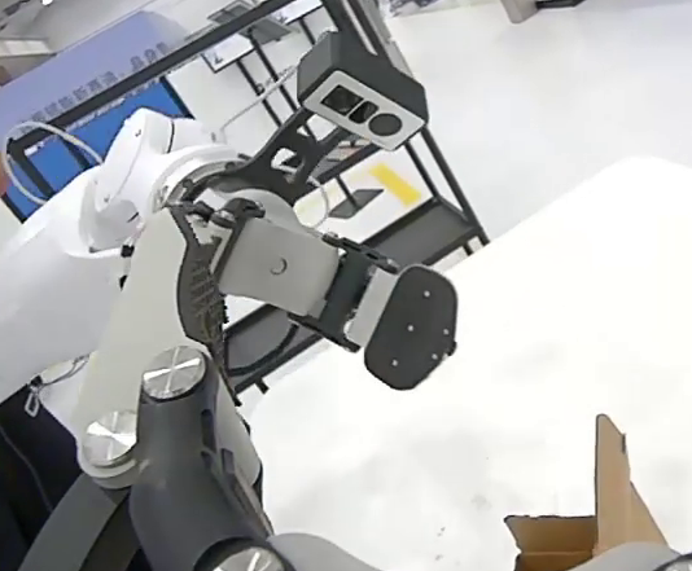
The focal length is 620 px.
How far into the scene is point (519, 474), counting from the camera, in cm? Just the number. 49
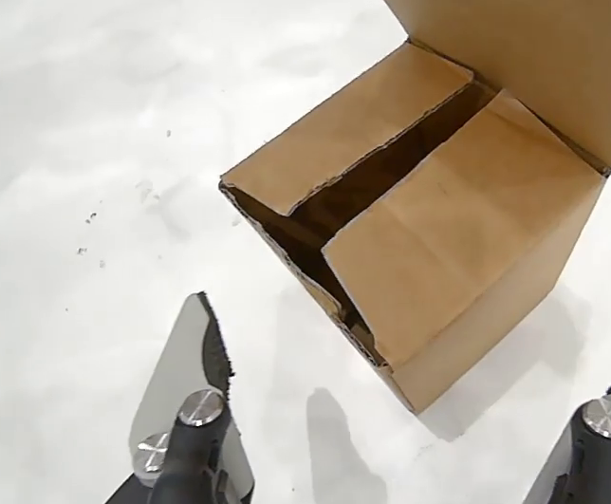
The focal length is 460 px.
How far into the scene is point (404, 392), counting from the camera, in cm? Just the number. 13
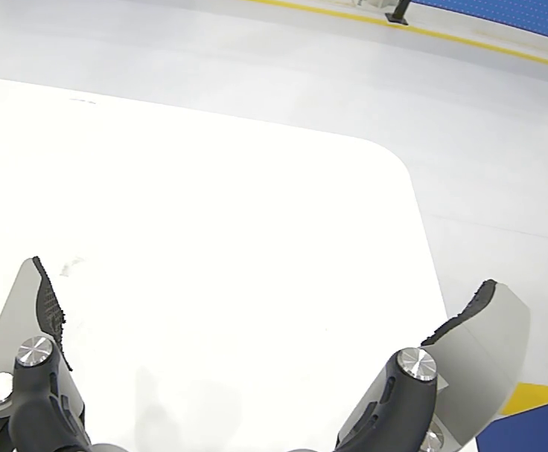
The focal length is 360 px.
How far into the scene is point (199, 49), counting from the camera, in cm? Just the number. 174
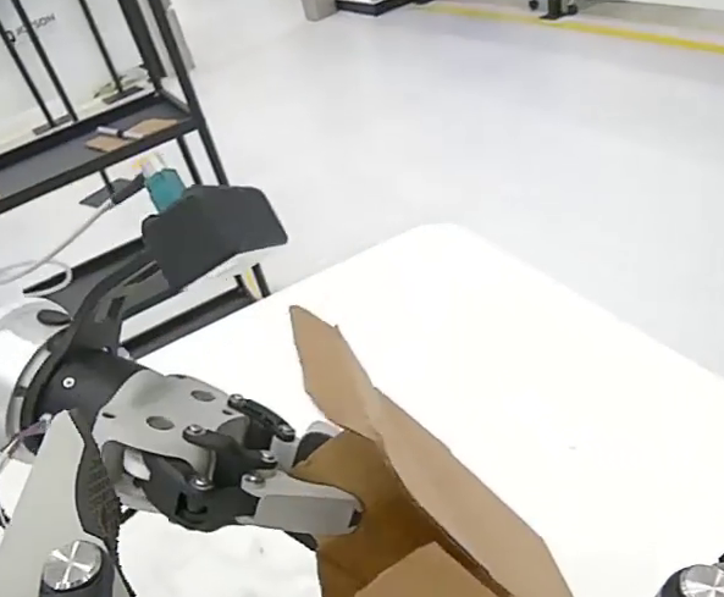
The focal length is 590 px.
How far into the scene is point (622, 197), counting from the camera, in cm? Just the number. 186
